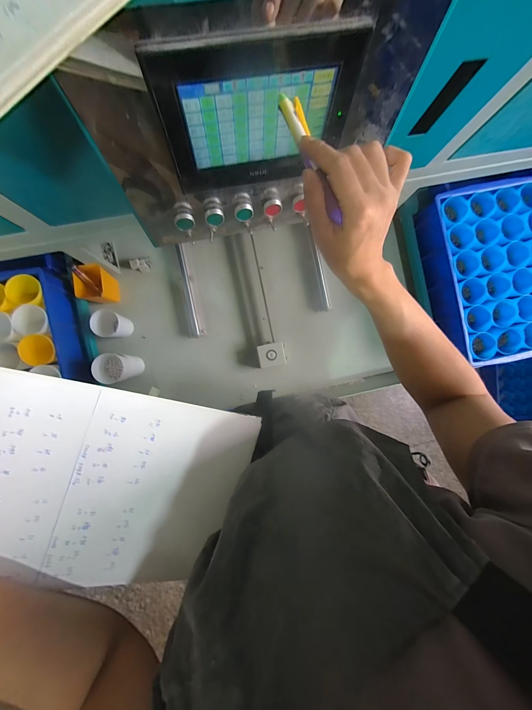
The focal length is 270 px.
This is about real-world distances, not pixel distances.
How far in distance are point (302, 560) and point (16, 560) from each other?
0.274 meters

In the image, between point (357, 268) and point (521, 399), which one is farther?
point (521, 399)

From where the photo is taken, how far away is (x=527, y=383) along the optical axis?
1.251 metres

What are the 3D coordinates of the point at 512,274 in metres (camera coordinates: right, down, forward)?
(0.570, -0.186, 0.631)

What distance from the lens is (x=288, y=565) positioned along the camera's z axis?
19.9 centimetres

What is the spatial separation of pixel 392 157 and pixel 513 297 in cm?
59.2

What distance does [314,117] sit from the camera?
0.995 feet

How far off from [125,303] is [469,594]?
0.799 metres

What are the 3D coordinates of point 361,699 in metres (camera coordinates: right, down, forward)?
(0.047, 0.170, 0.135)

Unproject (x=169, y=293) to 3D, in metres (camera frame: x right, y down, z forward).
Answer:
(-0.261, -0.167, 0.734)

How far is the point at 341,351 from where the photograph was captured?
749 mm

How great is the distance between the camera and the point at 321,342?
75.8 cm

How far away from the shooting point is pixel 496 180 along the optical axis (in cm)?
65.1

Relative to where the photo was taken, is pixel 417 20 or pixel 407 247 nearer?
pixel 417 20

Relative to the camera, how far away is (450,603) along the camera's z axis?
0.141 m

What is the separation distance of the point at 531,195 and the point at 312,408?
736 mm

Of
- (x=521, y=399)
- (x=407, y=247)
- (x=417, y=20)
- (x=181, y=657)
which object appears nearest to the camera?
(x=181, y=657)

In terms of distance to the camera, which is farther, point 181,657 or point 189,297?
point 189,297

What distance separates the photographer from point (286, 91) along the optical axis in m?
0.269

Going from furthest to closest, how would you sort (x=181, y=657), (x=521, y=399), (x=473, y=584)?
1. (x=521, y=399)
2. (x=181, y=657)
3. (x=473, y=584)

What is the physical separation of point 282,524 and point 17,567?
0.854 ft

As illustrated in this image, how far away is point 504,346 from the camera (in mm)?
662

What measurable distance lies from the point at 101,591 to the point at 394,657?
1.645 meters
